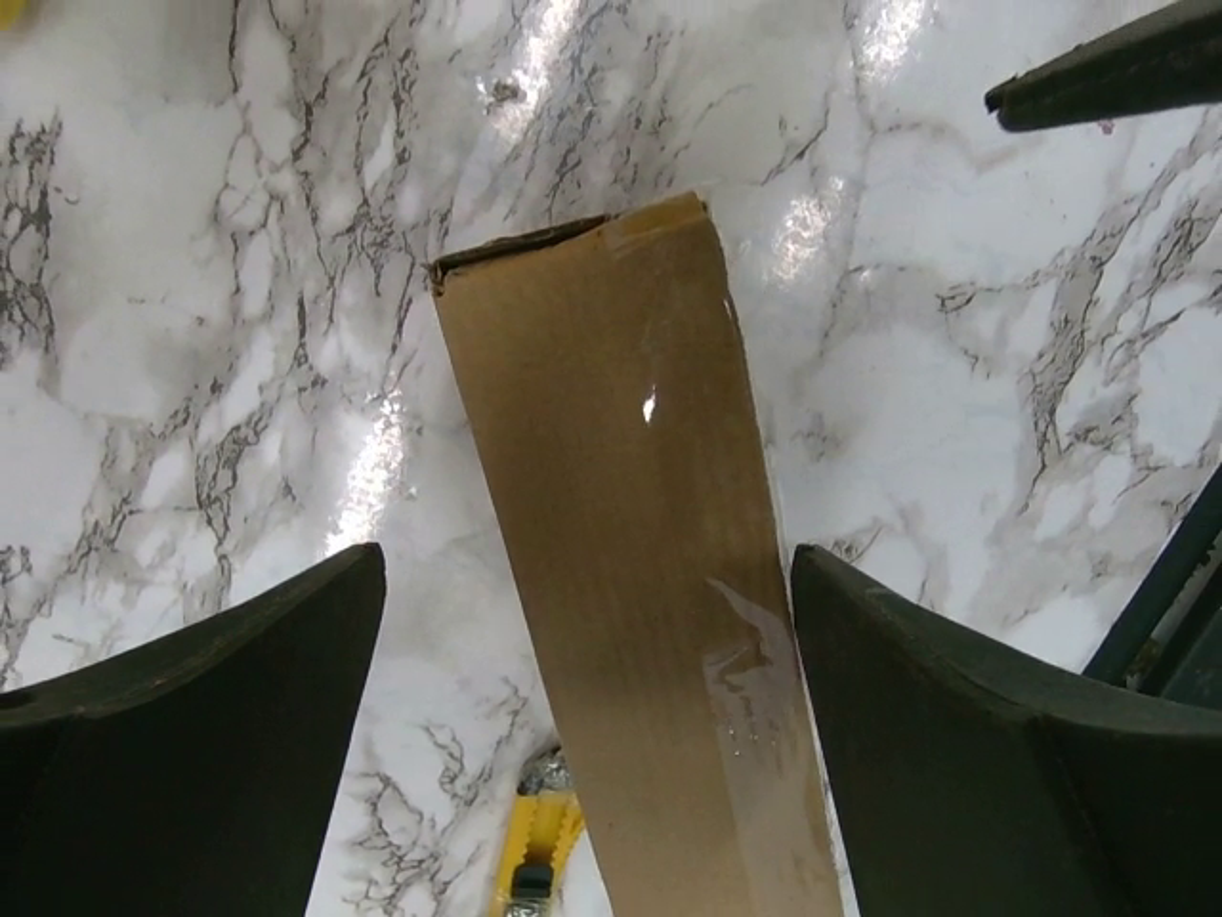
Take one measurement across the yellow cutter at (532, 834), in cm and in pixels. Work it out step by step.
True size ≈ 2.4 cm
Edges: (509, 829), (574, 844)
Apparent size = √((574 − 509)² + (844 − 829)²) = 67 px
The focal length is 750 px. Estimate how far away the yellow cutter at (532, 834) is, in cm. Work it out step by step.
Distance from the camera = focal length × true size ÷ apparent size = 750 × 2.4 ÷ 67 = 26.9 cm
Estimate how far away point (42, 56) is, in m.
0.192
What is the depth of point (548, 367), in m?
0.133
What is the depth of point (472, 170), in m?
0.211
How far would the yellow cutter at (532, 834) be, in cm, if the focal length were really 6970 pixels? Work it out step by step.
Distance from the camera = focal length × true size ÷ apparent size = 6970 × 2.4 ÷ 67 = 249.7 cm
